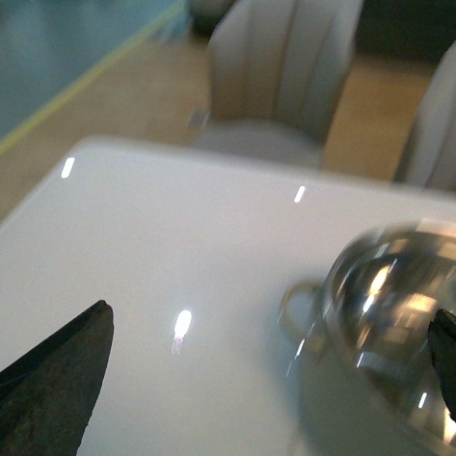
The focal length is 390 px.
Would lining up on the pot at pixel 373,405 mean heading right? Yes.
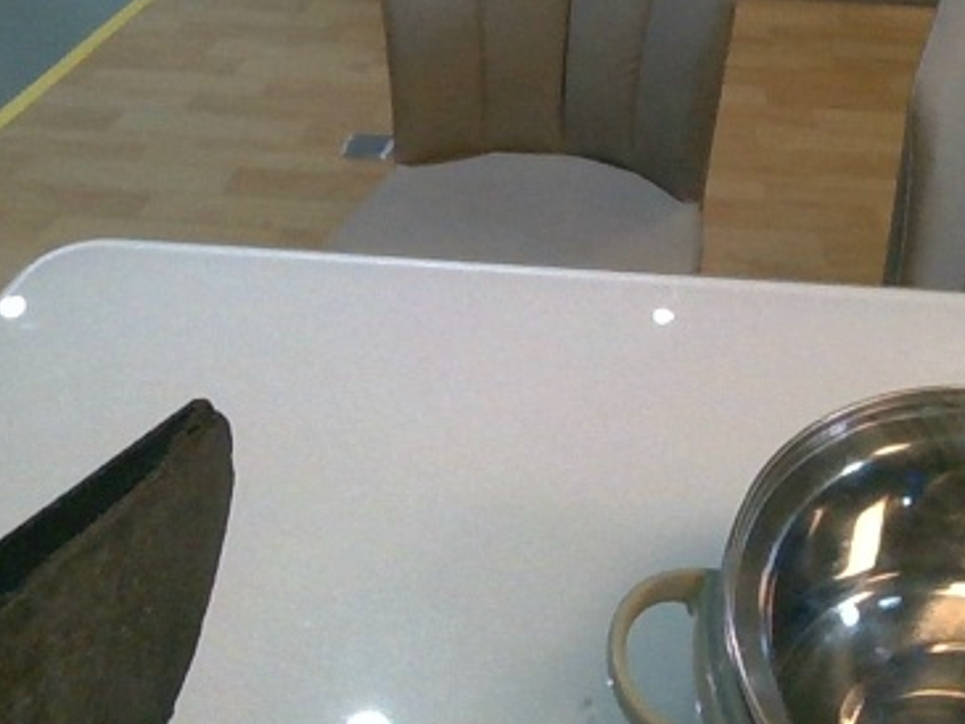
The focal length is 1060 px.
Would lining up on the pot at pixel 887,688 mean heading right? Yes.
